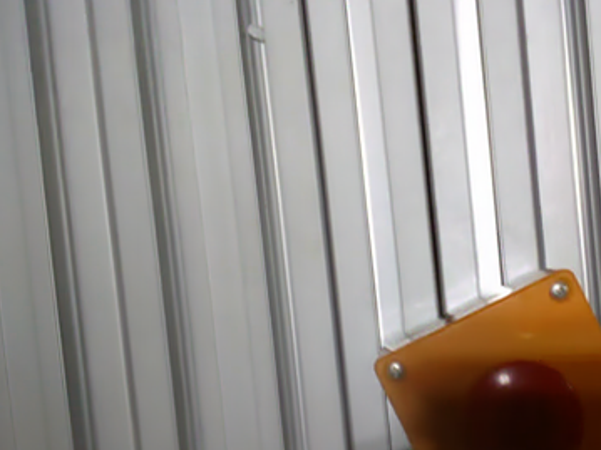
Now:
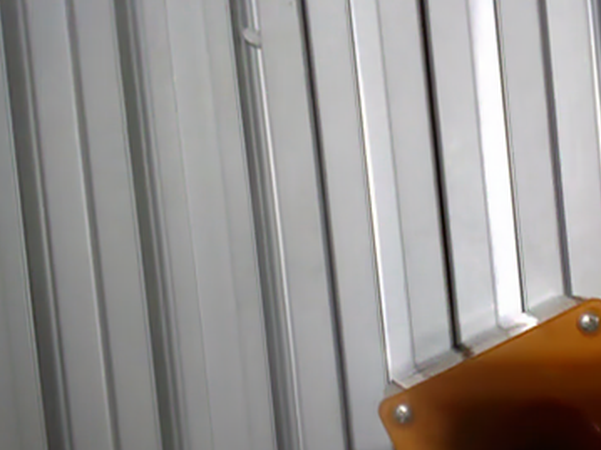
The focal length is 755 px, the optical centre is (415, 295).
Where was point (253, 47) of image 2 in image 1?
[257, 42]
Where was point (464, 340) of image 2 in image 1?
[449, 310]
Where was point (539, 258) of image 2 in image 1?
[517, 236]
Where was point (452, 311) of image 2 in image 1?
[439, 286]
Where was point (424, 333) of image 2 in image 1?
[413, 306]
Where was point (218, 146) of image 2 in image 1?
[225, 132]
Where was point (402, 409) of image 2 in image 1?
[395, 366]
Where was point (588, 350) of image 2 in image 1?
[559, 315]
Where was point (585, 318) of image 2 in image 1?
[555, 287]
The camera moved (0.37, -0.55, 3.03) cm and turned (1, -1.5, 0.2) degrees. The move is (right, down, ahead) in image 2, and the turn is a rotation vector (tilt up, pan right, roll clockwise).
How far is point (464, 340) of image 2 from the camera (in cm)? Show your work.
In image 1: (449, 310)
Lens distortion: small
Without the rotation = (449, 310) rotated by (-1, 1.5, -0.2) degrees = (469, 323)
Disparity in y = 323 - 340 = -17 px
Pixels from centre = 323 - 295 = 28 px
Depth = (focal length * move down - pixels from centre * move ahead) / disparity = (755 * (-0.55) - 28 * 3.03) / (-17) = (-415.25 - 84.84) / (-17) = -500.09 / (-17) = 29.4 cm
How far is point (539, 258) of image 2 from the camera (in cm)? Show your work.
In image 1: (517, 236)
Lens distortion: small
Without the rotation = (517, 236) rotated by (-1, 1.5, -0.2) degrees = (537, 249)
Disparity in y = 249 - 258 = -9 px, too small to triangulate
Estimated depth ~ 29.2 cm
